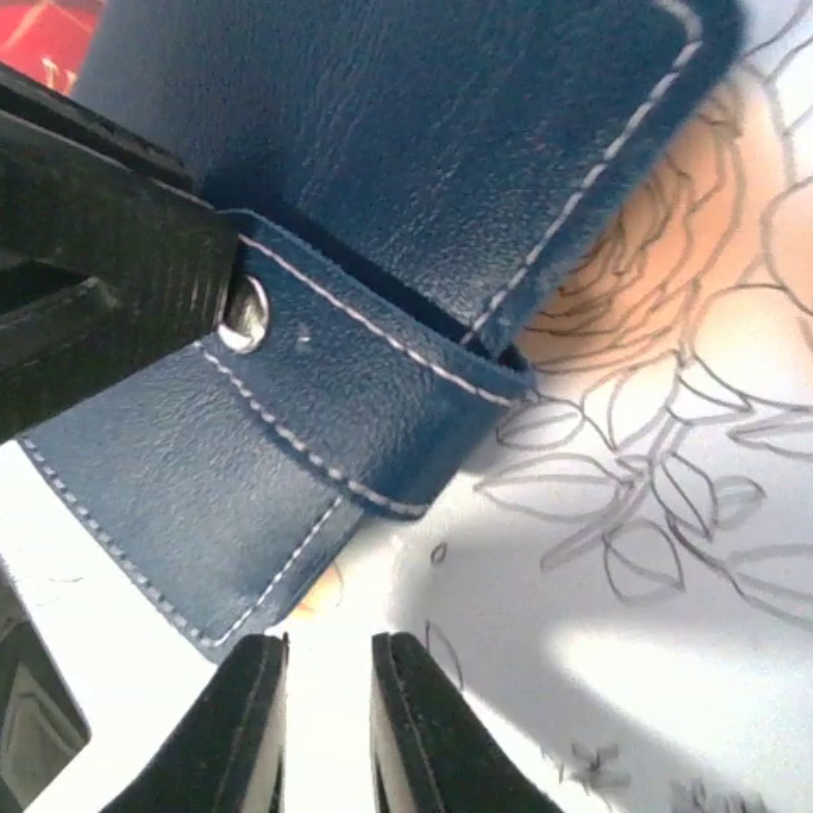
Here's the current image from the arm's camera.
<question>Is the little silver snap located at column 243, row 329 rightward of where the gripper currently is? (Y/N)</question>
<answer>N</answer>
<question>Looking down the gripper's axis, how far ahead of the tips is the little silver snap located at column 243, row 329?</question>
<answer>1.4 centimeters</answer>
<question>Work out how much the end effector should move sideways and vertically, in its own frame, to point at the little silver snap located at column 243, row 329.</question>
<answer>left 1.2 centimeters, up 4.2 centimeters</answer>
